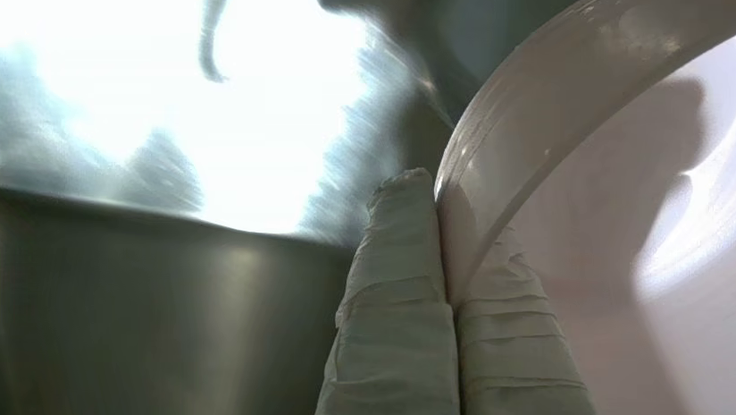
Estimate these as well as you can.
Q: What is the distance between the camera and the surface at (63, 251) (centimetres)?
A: 33.6 cm
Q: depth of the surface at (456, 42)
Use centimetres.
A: 35.4 cm
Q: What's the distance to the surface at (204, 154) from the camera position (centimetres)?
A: 37.5 cm
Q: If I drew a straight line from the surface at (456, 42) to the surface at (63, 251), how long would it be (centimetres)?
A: 26.4 cm
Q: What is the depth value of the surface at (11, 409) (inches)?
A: 10.3 in
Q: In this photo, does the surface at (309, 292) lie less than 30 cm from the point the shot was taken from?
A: nope
